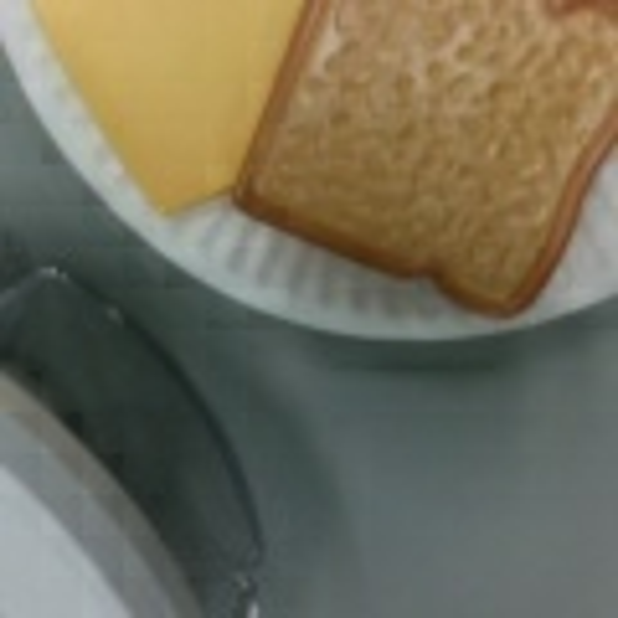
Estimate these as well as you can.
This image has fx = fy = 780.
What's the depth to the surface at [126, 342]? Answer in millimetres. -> 245 millimetres
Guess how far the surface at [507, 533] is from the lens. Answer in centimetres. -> 26.4 centimetres
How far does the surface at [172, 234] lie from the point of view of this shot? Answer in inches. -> 8.6 inches
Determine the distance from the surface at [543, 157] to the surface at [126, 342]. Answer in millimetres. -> 136 millimetres
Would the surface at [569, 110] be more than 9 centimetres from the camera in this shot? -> yes
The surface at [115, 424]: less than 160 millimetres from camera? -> no
